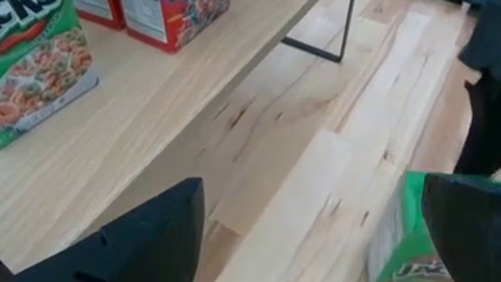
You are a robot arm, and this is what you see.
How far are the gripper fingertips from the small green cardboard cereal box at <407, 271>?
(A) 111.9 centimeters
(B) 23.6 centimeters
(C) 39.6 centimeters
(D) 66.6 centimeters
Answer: (B)
